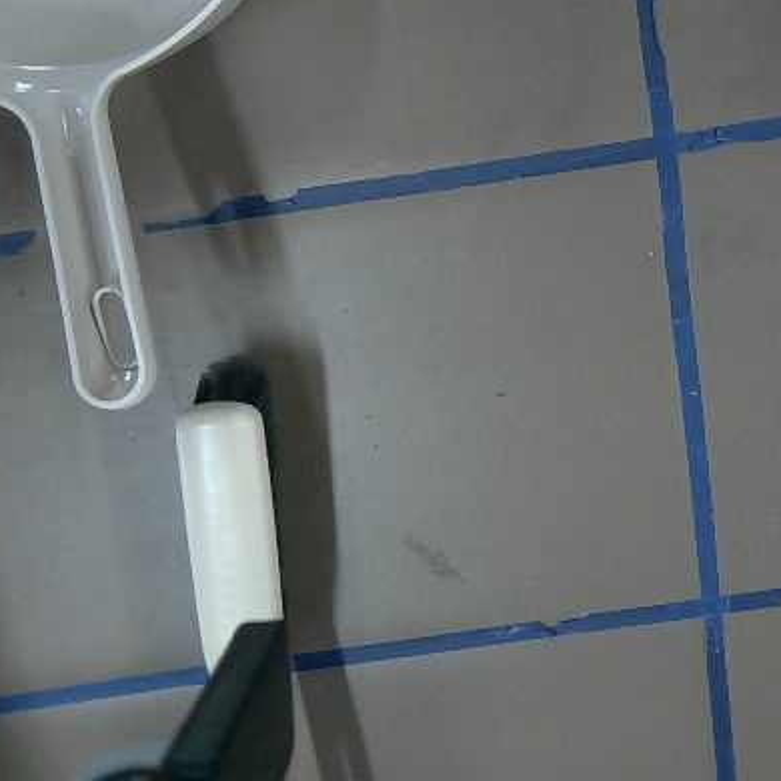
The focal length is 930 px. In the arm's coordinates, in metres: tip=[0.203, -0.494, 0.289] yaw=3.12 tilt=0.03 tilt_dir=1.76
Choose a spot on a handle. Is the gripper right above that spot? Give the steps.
Handle: pixel (85, 211)
Going straight down, the gripper lands at: (519, 334)
Gap right in the picture ≈ -0.175 m
Gap up in the picture ≈ 0.067 m
Picture right, in the arm's axes = (cos(yaw), sin(yaw)) = (cos(3.12), sin(3.12)) = (-1.000, 0.022)
Picture up, in the arm's axes = (-sin(yaw), cos(yaw)) = (-0.022, -1.000)
Move = gap right · picture right + gap up · picture up = -0.175 · (-1.000, 0.022) + 0.067 · (-0.022, -1.000) = (0.174, -0.071) m
Goal = tip + move = (0.203, -0.494) + (0.174, -0.071) = (0.377, -0.565) m
Length of the move = √(0.174² + (-0.071)²) = 0.188 m
Lined up (within 0.02 m)? 0.188 ≥ 0.02, so no
